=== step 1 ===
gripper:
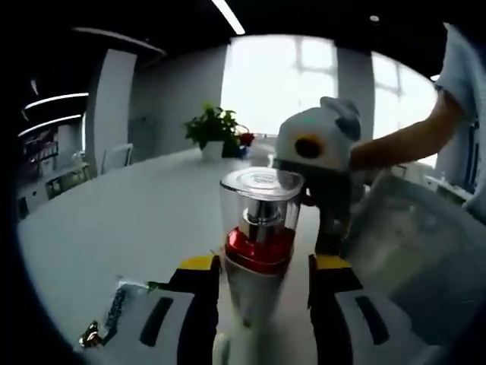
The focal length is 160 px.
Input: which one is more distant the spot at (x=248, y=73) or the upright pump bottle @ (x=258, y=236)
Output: spot at (x=248, y=73)
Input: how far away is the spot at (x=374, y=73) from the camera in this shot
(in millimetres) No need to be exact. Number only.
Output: 1536
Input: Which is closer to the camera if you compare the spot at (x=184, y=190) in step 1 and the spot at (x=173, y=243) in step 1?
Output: spot at (x=173, y=243) in step 1
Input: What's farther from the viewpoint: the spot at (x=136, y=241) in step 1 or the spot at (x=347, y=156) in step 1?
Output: spot at (x=136, y=241) in step 1
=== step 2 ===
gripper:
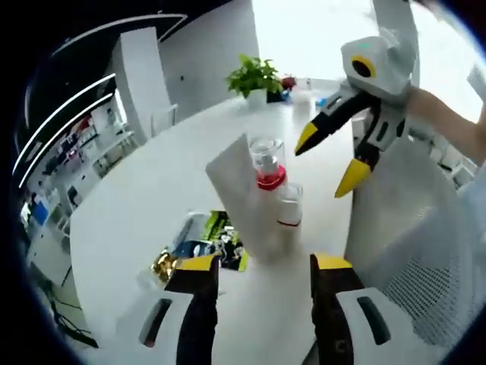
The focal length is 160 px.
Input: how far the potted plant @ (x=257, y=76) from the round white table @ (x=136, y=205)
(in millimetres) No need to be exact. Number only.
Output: 937
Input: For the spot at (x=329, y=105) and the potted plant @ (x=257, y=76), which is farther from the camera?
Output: potted plant @ (x=257, y=76)
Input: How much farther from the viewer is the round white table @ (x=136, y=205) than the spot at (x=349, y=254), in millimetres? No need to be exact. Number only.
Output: 154
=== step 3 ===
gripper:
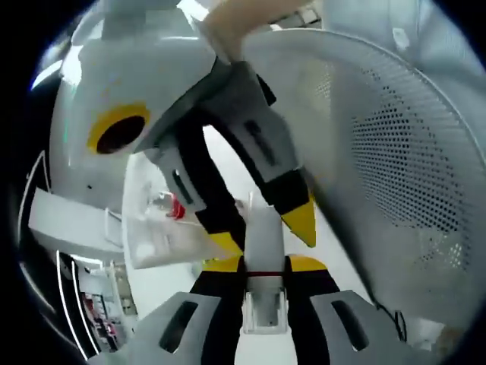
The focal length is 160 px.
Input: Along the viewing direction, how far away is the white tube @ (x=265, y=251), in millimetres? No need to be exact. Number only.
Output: 102
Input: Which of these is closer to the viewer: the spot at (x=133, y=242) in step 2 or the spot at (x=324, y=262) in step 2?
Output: spot at (x=324, y=262) in step 2
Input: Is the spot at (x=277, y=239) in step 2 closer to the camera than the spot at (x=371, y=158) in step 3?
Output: Nope
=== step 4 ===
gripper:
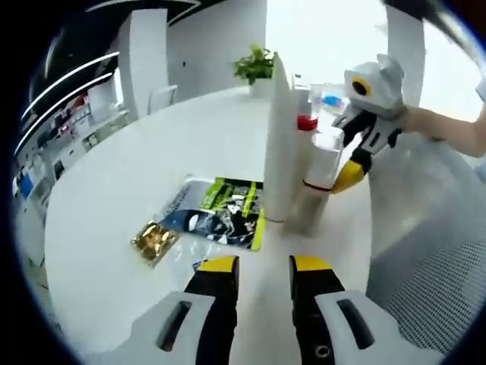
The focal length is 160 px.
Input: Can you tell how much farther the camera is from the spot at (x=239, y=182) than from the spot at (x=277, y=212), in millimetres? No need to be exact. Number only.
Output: 108
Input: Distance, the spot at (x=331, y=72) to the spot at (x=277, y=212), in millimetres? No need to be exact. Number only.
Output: 2322
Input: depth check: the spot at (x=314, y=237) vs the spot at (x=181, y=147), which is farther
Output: spot at (x=181, y=147)
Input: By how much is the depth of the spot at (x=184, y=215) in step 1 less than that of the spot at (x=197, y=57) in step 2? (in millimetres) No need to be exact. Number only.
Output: 1586
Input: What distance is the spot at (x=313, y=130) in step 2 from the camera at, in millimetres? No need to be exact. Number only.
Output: 185
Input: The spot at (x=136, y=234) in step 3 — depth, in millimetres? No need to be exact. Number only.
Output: 118
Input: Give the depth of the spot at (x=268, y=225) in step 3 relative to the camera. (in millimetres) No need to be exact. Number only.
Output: 114
